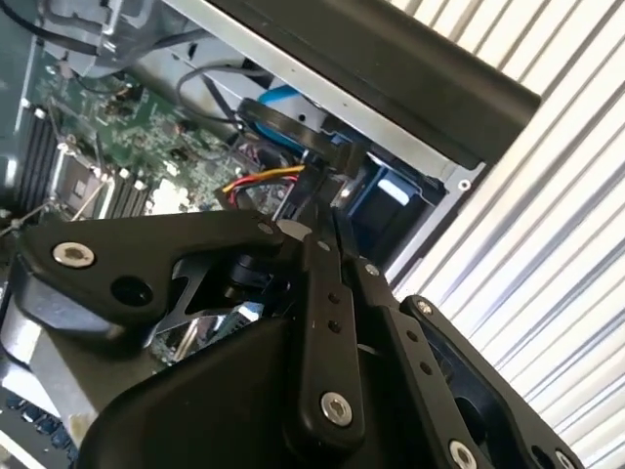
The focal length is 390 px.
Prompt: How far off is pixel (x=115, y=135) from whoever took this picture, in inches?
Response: 15.6 inches

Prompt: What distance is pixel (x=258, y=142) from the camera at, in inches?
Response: 13.6 inches

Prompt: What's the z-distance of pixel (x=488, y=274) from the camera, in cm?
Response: 34.8 centimetres

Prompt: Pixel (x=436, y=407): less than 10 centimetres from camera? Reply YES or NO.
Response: YES

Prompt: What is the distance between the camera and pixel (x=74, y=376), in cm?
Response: 6.2 centimetres

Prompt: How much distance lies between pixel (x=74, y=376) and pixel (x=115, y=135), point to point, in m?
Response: 0.395 metres

